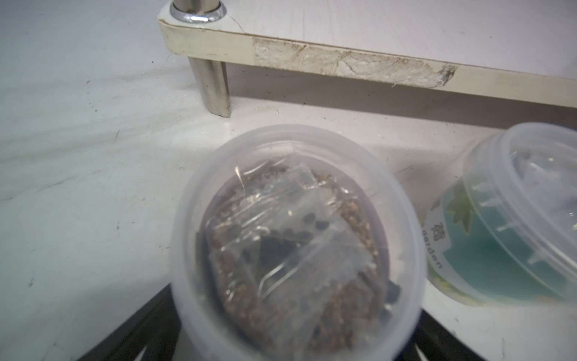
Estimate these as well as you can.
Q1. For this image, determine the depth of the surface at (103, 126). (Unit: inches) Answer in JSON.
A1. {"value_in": 6}

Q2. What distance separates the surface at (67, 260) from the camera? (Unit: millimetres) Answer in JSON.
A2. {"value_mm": 103}

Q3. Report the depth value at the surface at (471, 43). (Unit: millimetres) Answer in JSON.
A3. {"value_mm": 130}

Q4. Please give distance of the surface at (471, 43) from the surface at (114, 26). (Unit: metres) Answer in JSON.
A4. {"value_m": 0.34}

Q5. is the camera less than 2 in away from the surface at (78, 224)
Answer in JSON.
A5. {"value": false}

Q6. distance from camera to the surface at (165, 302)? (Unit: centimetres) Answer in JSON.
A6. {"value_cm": 8}

